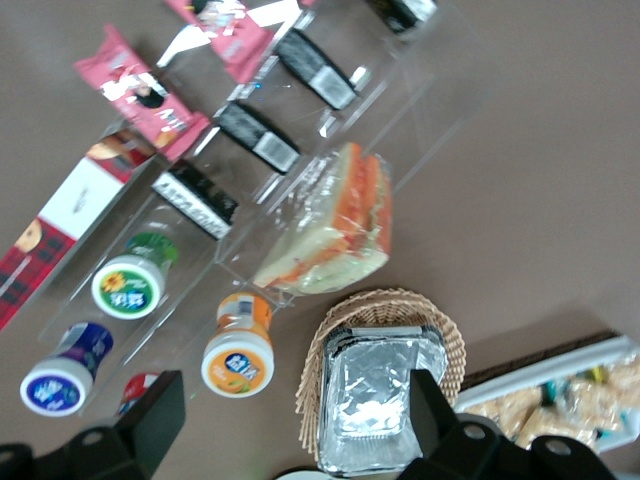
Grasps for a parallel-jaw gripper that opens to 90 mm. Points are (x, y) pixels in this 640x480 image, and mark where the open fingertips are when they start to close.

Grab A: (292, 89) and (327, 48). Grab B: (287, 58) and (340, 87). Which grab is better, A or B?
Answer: A

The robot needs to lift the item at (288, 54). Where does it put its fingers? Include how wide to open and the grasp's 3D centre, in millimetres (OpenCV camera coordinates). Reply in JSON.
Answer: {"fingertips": [[295, 97], [333, 49]], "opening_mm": 52, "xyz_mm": [-9, -146, 336]}

